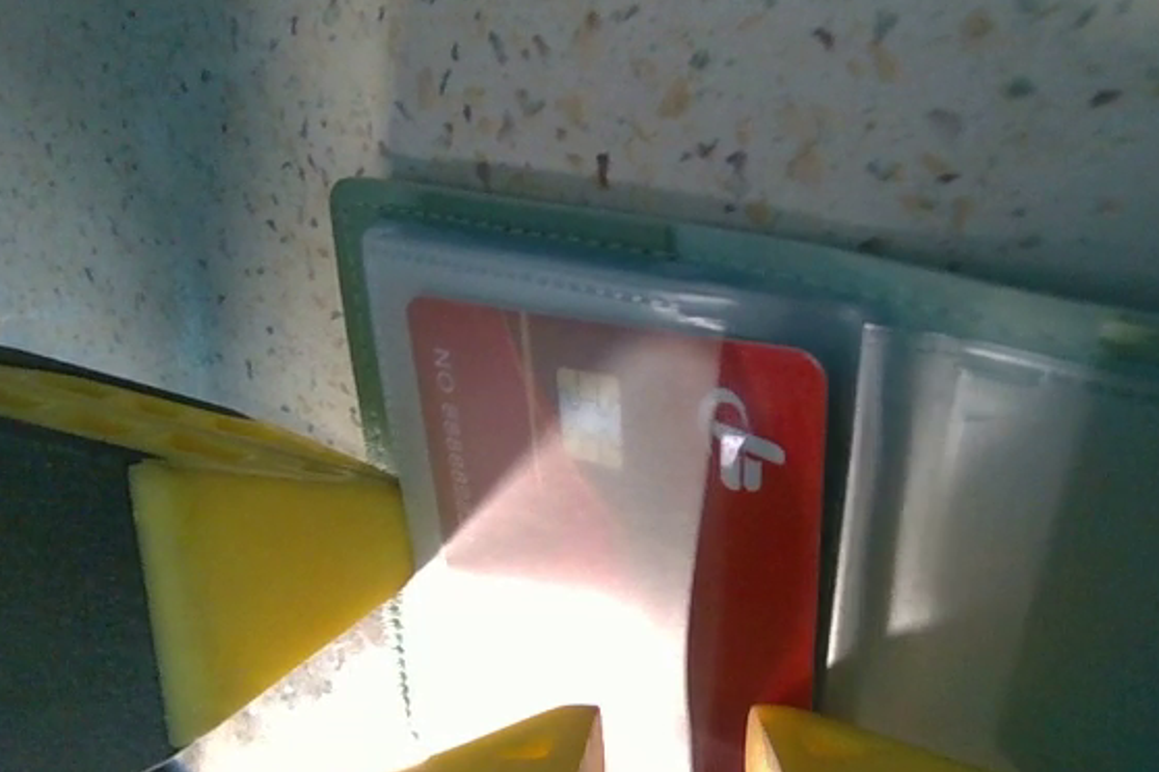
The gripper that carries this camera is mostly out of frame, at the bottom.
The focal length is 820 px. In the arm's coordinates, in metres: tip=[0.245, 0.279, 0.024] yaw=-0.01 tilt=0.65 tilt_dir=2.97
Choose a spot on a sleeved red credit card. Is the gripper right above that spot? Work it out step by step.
Sleeved red credit card: at (622, 478)
Spot straight below the gripper: (714, 710)
Gap right in the image ≈ -0.010 m
Gap up in the image ≈ 0.029 m
Image right, in the arm's axes = (cos(yaw), sin(yaw)) = (cos(-0.01), sin(-0.01)) = (1.000, -0.010)
Image up, in the arm's axes = (-sin(yaw), cos(yaw)) = (0.010, 1.000)
Move = gap right * image right + gap up * image up = -0.010 * (1.000, -0.010) + 0.029 * (0.010, 1.000) = (-0.010, 0.029) m
Goal = tip + move = (0.245, 0.279) + (-0.010, 0.029) = (0.235, 0.308) m
Length of the move = sqrt((-0.010)^2 + 0.029^2) = 0.031 m
Lined up (within 0.02 m)? 0.031 >= 0.02, so no
